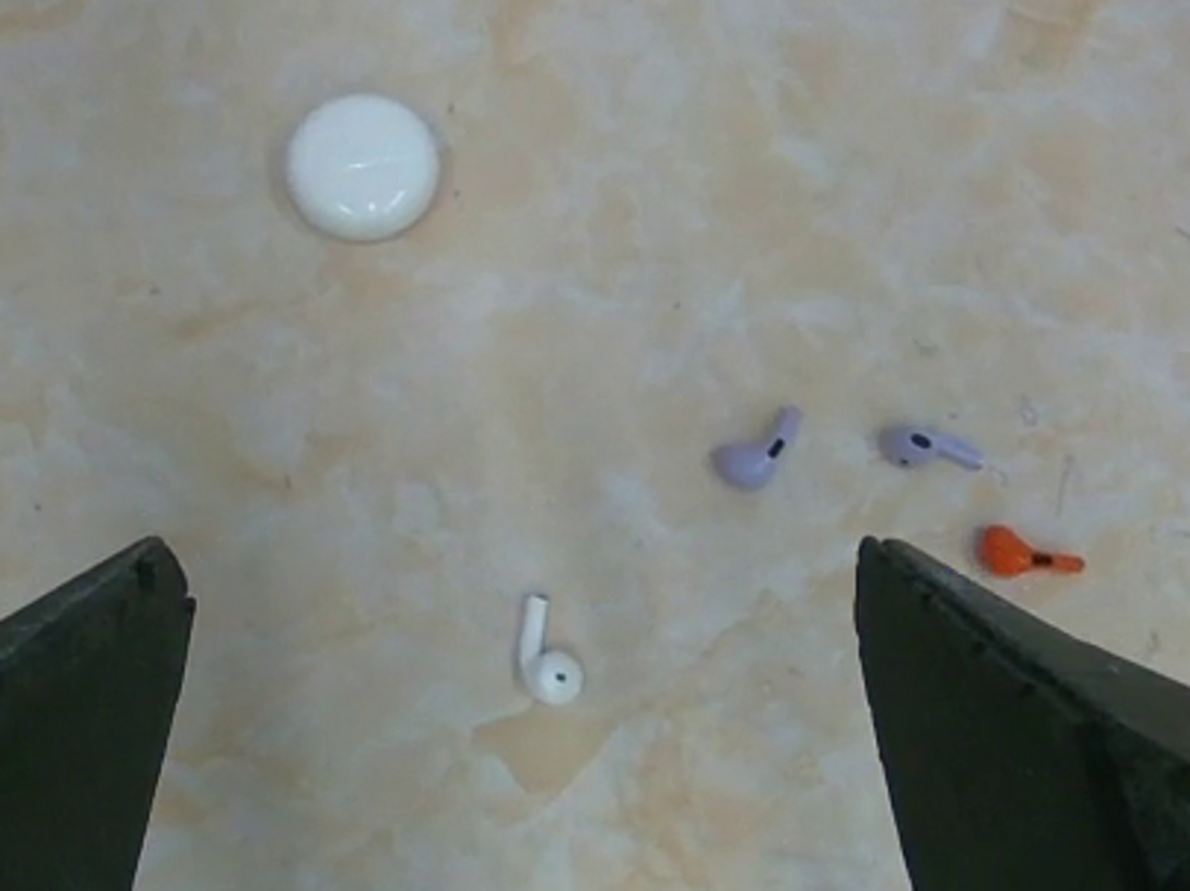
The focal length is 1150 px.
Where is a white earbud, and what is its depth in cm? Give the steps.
Location: (549, 672)
Edges: (522, 616), (565, 702)
Apparent span = √((565 − 522)² + (702 − 616)²) = 96 px
Physical span ≈ 2.8 cm
Distance from the camera = focal length × physical span / apparent span = 1150 × 2.8 / 96 = 33.5 cm
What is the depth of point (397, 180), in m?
0.363
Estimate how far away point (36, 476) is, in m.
0.349
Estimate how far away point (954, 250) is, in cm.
38.5
